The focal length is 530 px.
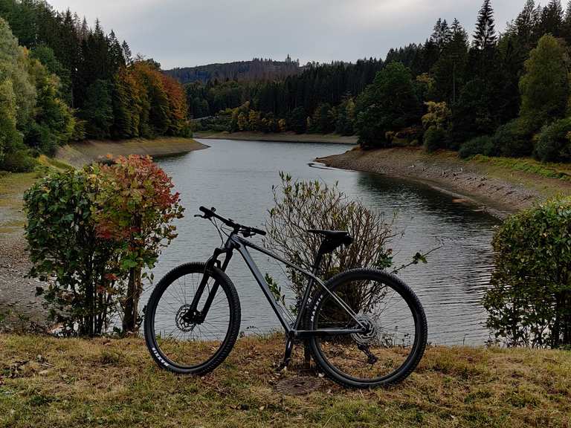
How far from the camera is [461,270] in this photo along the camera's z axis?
1719 centimetres

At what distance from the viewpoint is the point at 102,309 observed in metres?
7.07

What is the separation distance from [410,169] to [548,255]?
154 ft

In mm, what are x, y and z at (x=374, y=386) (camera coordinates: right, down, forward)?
(732, 1424, 4344)

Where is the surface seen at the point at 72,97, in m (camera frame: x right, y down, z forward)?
(-29.69, -16.22, 73.50)

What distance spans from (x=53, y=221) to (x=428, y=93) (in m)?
63.6

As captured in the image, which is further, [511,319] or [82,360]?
[511,319]

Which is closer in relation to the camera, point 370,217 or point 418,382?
point 418,382

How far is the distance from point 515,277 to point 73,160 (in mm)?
52932

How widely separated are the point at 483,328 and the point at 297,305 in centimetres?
678

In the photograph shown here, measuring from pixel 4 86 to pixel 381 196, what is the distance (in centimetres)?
2562

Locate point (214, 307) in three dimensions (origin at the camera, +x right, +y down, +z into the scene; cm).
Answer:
(-67, 88, 499)

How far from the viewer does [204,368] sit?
15.0ft

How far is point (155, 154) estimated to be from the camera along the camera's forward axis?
78625mm

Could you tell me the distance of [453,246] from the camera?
2108cm

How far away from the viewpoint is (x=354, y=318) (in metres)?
4.48

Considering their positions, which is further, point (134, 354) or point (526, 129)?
point (526, 129)

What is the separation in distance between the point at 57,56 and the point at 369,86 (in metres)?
42.7

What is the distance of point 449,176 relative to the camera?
46.3m

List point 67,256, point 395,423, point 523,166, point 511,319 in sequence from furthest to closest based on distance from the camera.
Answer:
1. point 523,166
2. point 511,319
3. point 67,256
4. point 395,423

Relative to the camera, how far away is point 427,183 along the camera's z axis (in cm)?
4522

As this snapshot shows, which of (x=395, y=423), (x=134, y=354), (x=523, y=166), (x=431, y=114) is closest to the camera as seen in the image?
(x=395, y=423)

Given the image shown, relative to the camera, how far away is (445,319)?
1227 cm
